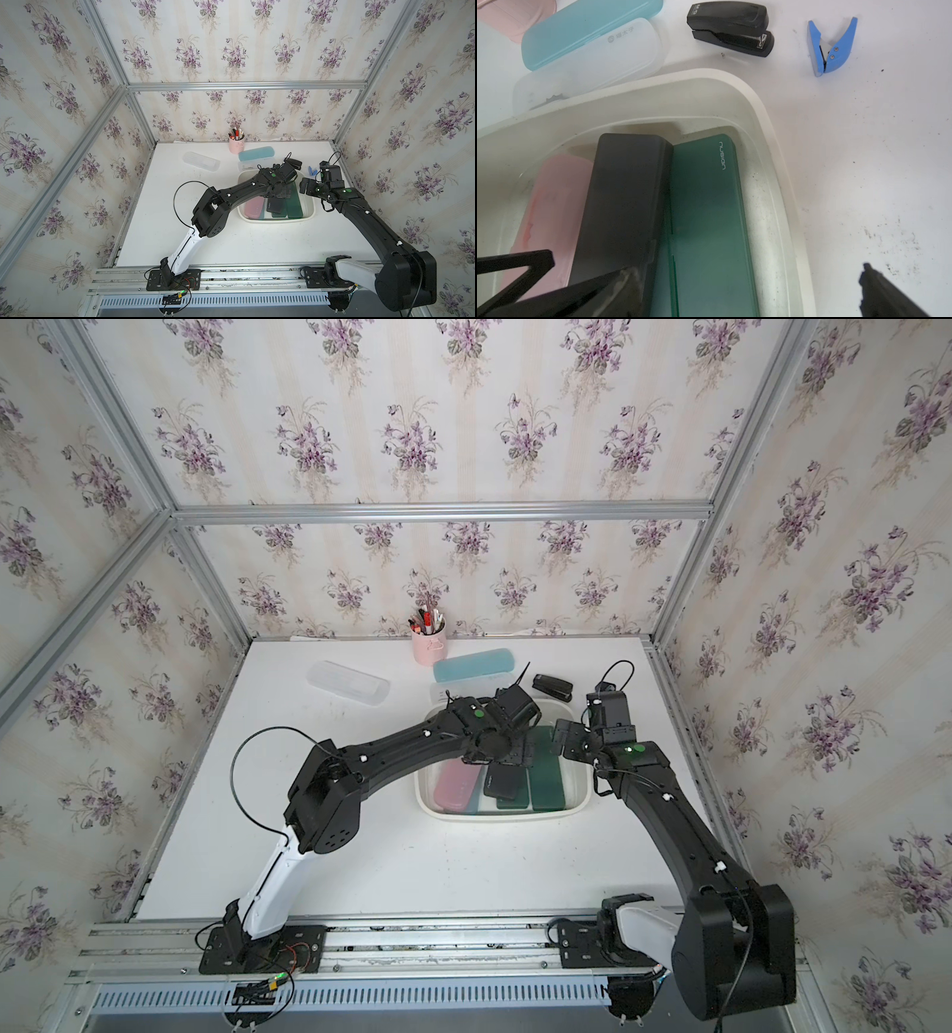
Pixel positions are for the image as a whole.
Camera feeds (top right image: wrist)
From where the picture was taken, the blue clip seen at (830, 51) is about 23.7 cm away.
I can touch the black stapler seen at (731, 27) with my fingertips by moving 1.8 cm left, 9.2 cm up and 22.1 cm forward.
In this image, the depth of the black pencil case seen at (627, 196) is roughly 21.2 cm.
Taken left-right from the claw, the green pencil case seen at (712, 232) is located 3.3 cm left.
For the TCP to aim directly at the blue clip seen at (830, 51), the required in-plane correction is 8.8 cm right and 7.1 cm up.
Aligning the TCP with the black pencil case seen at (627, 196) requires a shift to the left.
